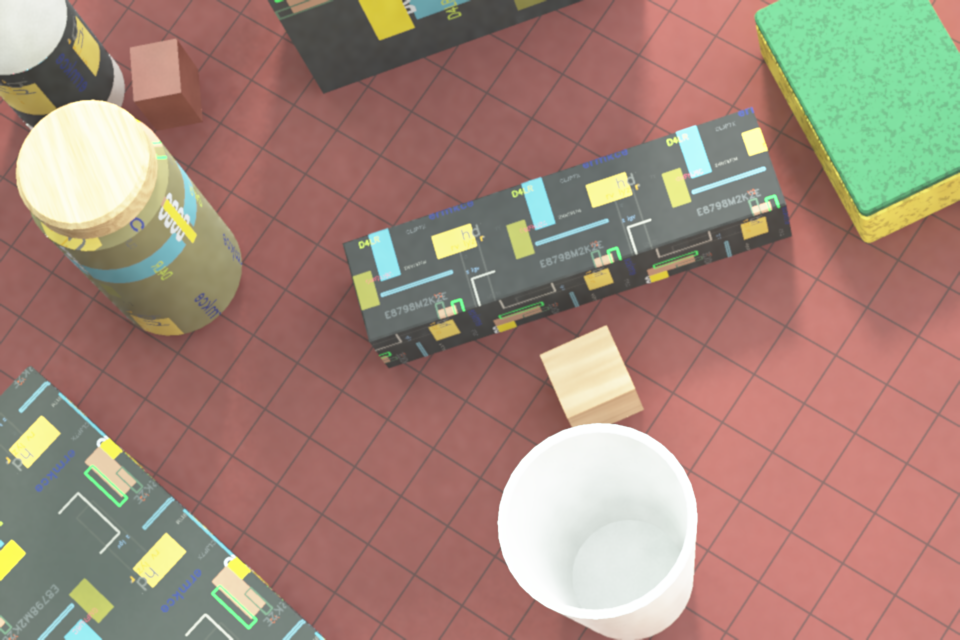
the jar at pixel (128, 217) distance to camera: 97.3 cm.
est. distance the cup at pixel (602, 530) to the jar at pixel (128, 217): 23.6 cm.
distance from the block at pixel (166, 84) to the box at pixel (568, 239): 20.3 cm.
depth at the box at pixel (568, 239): 102.8 cm.
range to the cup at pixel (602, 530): 102.0 cm.
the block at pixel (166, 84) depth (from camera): 109.3 cm.
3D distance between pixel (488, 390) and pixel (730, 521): 12.0 cm.
